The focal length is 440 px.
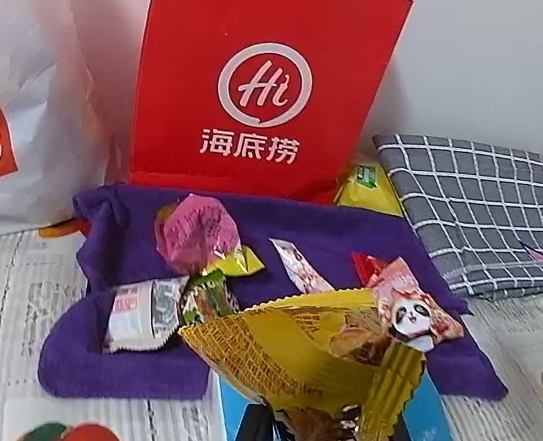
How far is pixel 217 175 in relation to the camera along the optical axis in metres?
0.442

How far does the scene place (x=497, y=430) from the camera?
0.322 meters

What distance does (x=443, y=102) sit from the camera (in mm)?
570

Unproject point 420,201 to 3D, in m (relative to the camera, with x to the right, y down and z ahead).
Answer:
(0.173, -0.026, 0.497)

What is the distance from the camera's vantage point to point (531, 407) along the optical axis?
34.8 centimetres

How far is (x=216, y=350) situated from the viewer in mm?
125

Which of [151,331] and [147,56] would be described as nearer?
[151,331]

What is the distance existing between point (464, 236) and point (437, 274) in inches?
4.04

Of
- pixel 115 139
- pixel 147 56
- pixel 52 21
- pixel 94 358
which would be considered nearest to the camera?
pixel 94 358

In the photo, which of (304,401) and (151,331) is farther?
(151,331)

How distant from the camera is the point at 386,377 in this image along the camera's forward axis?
107mm

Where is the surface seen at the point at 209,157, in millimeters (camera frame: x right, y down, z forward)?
(-61, -62, 427)

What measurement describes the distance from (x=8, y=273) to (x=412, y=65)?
0.512 metres

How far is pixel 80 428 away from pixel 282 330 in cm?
21.3

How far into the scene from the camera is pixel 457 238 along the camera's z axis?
489mm

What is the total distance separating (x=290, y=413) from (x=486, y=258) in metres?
0.450

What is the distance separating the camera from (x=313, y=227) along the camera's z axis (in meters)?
0.472

